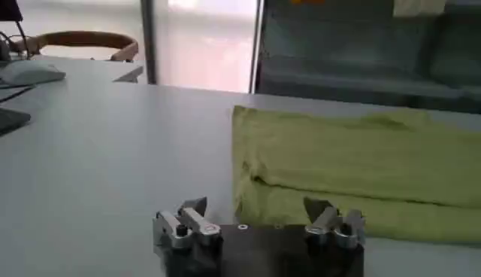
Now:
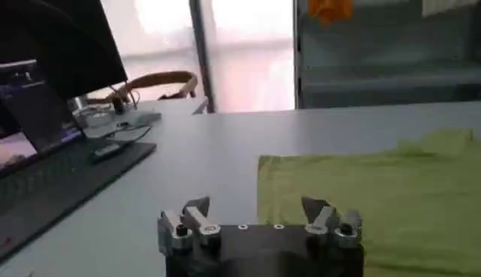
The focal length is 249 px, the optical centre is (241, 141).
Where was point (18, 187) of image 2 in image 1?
out of view
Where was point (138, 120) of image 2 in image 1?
[19, 76]
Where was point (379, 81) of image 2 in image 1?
[341, 79]
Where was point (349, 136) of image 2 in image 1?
[327, 135]
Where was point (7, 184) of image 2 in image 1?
out of view
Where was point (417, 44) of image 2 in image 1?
[376, 48]
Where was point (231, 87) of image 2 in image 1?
[178, 64]
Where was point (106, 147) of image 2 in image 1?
out of view
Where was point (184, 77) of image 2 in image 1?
[120, 41]
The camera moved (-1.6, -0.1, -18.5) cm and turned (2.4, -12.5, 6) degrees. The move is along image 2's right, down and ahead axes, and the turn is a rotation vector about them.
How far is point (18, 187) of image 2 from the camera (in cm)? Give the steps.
Same point in image 1: out of view, so can't triangulate
Depth ≈ 48.9 cm
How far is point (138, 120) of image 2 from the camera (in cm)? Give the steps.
Same point in image 1: (19, 76)
Lens distortion: small
With the camera's turn undone = (19, 76) rotated by (-2.4, 12.5, -6) degrees = (99, 113)
Disparity in x = 99 - 138 = -39 px
Pixels from centre = 99 - 241 = -142 px
Depth = (focal length × move right - pixels from centre × move ahead) / disparity = (249 × (-1.6) - (-142) × (-18.5)) / (-39) = (-398.4 - 2627) / (-39) = -3025.4 / (-39) = 77.6 cm
